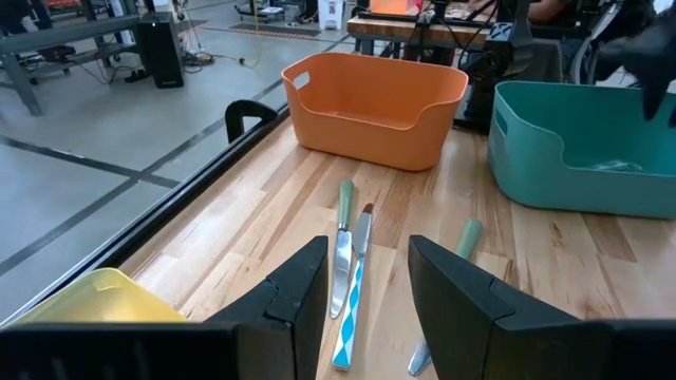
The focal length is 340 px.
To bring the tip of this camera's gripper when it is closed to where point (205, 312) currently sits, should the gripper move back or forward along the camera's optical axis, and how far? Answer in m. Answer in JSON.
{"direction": "forward", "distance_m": 0.214}

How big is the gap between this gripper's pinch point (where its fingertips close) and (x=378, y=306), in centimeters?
24.5

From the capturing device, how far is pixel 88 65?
3.718 metres

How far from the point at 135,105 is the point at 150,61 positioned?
0.565 meters

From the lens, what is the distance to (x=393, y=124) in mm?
653

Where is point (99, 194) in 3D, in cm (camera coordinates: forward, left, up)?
(190.3, 135.0, -1.1)

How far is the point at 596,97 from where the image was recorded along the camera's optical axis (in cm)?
51.4

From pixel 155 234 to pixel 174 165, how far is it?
1.964 metres

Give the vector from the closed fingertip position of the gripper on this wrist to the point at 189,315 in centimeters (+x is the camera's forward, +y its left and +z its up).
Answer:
(21.1, 15.2, -9.6)

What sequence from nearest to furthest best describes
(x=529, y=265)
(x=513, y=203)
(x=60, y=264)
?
1. (x=529, y=265)
2. (x=513, y=203)
3. (x=60, y=264)

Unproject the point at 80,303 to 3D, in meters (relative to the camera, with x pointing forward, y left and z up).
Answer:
(0.273, 0.209, -0.089)

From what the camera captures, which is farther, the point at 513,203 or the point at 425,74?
the point at 425,74

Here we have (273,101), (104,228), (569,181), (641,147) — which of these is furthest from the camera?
(273,101)

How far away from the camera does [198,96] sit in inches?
123.94

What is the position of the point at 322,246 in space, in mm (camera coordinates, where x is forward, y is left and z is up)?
(96, 5, -15)

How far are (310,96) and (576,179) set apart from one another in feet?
1.439

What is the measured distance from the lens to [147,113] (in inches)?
111.58

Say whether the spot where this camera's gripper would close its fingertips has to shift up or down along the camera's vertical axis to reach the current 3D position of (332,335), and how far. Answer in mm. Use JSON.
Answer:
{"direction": "down", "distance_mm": 110}

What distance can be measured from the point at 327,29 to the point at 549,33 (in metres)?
4.246

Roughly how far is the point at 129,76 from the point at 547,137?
13.245 feet

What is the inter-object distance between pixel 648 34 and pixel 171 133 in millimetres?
2692

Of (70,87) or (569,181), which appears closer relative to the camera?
(569,181)

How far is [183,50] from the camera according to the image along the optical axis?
12.616 ft

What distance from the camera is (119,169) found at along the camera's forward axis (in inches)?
83.68

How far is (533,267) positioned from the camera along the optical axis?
1.243 feet

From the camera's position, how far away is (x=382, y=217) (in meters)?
0.444

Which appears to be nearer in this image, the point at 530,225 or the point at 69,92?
the point at 530,225
